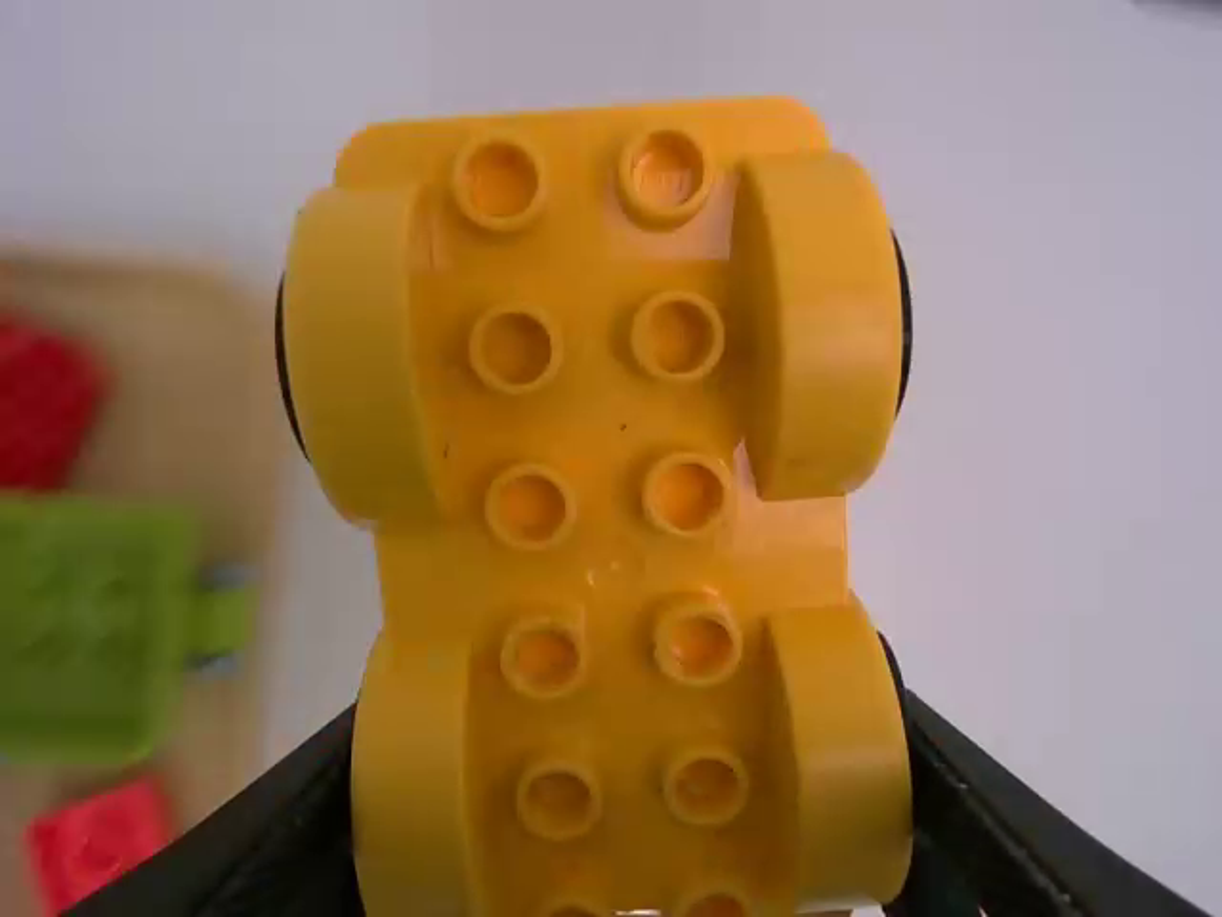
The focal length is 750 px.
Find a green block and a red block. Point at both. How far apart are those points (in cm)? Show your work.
Green block: at (86, 621), depth ≈ 19.5 cm
Red block: at (98, 841), depth ≈ 20.9 cm
Offset in the image plane ≈ 6.6 cm
Depth offset = 20.9 − 19.5 = 1.4 cm
Total distance = √(offset in the image plane² + depth offset²) = √(6.6² + 1.4²) = 6.7 cm
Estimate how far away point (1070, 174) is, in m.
0.305
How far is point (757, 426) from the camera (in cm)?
7.2
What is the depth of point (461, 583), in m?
0.077
